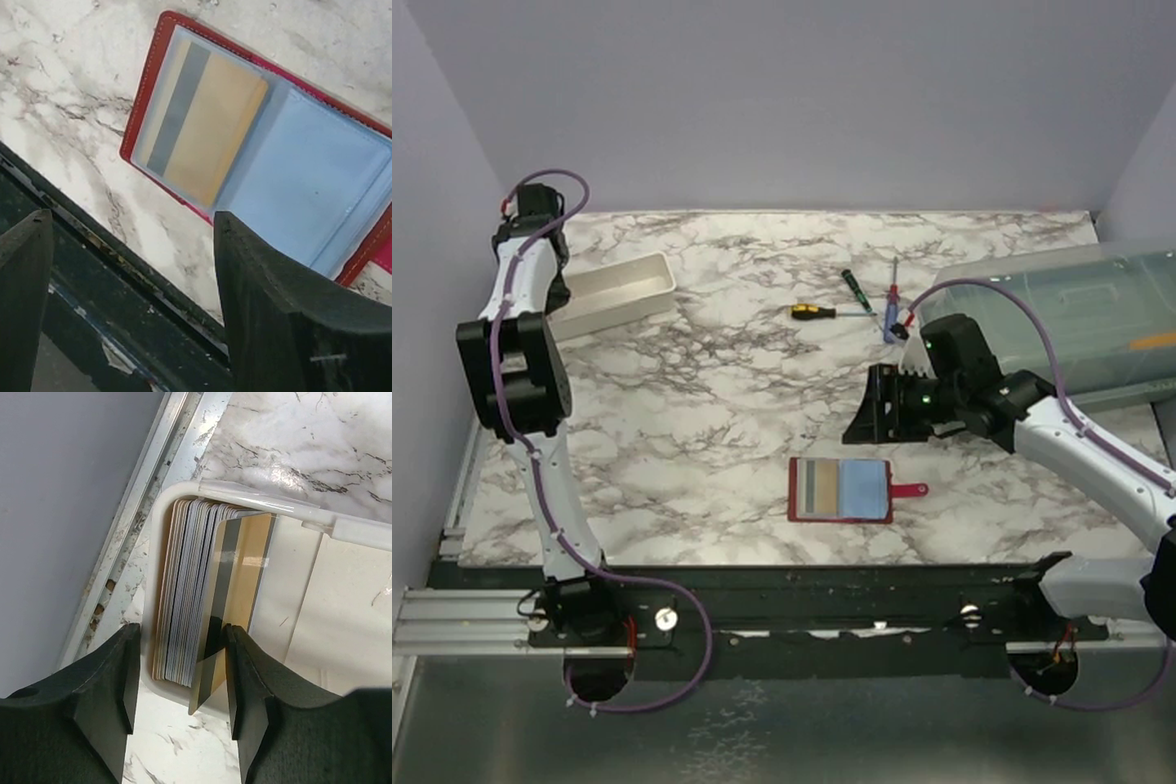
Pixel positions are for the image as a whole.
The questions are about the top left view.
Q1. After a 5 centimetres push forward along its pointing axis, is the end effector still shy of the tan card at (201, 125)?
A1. Yes

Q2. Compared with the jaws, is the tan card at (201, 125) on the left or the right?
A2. right

